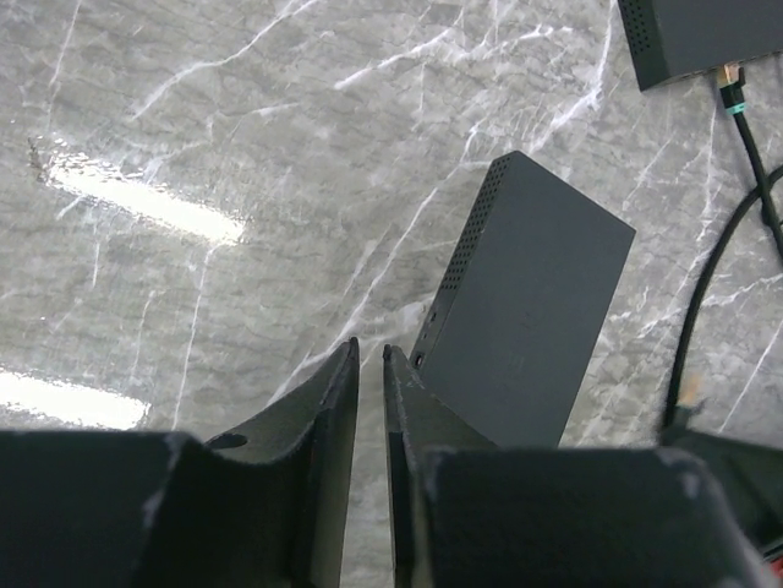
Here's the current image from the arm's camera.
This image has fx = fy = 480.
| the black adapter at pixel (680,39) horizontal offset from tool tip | Right 7.6 inches |
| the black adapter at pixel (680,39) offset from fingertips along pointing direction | 9.8 inches |
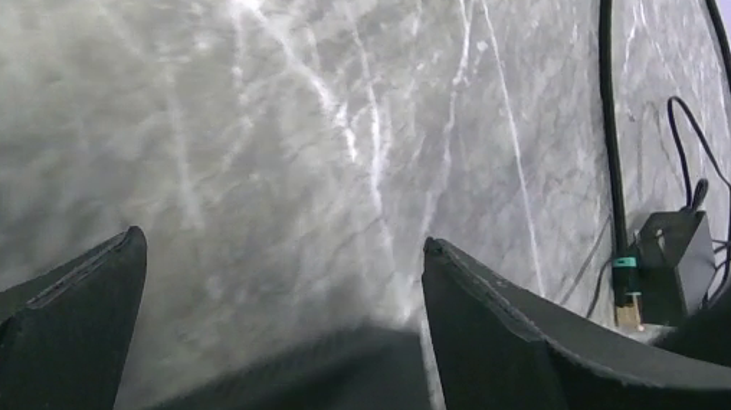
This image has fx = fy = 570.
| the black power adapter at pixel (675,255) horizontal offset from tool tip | Right 8.8 inches |
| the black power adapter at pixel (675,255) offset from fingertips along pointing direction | 3.8 inches |
